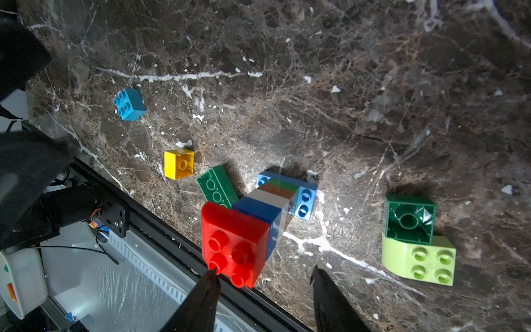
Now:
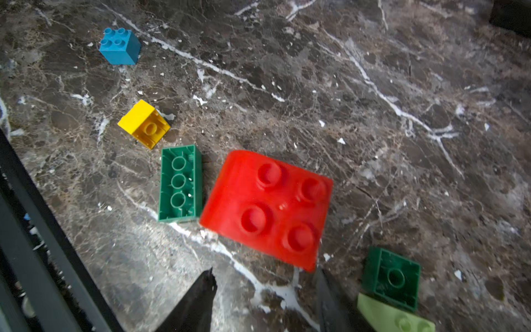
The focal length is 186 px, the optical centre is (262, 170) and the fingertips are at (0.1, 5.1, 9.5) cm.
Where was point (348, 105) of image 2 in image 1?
[332, 33]
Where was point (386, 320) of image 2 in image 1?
[402, 253]
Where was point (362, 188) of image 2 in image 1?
[370, 136]
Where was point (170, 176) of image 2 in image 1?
[210, 196]
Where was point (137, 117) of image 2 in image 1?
[171, 166]
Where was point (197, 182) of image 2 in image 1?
[227, 193]
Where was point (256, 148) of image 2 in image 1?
[257, 140]
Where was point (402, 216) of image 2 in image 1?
[425, 148]
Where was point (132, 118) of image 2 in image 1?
[168, 168]
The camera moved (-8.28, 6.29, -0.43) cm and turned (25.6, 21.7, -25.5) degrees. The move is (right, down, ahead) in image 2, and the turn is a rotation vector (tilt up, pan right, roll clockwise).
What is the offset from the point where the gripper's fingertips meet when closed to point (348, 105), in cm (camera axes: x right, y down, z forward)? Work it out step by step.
Match in image 1: (332, 33)
Lens distortion: small
Without the rotation = (332, 33) rotated by (-25.6, -21.7, 25.5) degrees = (278, 158)
Parallax in x = 278 - 348 = -70 px
Pixels from centre = 278 - 262 = 16 px
Depth = (focal length × move right - pixels from centre × move ahead) / parallax = (186 × (-8.28) - 16 × (-0.43)) / (-70) = (-1540.08 - (-6.88)) / (-70) = -1533.2 / (-70) = 21.9 cm
Right of the camera ≈ 10.1 cm
Down from the camera ≈ -7.2 cm
From the fingertips = (right, down, depth) - fingertips = (10.1, -7.2, 21.9) - (0.1, 5.1, 9.5) = (10.0, -12.3, 12.4) cm
Would closing now pinch that exact spot? no
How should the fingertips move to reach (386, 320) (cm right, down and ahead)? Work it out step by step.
Match in image 1: (402, 253)
Lens distortion: small
Without the rotation = (402, 253) rotated by (-25.6, -21.7, 25.5) degrees = (272, 413)
Parallax in x = 272 - 386 = -114 px
Pixels from centre = 272 - 262 = 10 px
Depth = (focal length × move right - pixels from centre × move ahead) / parallax = (186 × (-8.28) - 10 × (-0.43)) / (-114) = (-1540.08 - (-4.3)) / (-114) = -1535.78 / (-114) = 13.5 cm
Right of the camera ≈ 9.0 cm
Down from the camera ≈ 10.1 cm
From the fingertips = (right, down, depth) - fingertips = (9.0, 10.1, 13.5) - (0.1, 5.1, 9.5) = (8.9, 5.0, 4.0) cm
Would closing now pinch that exact spot? no
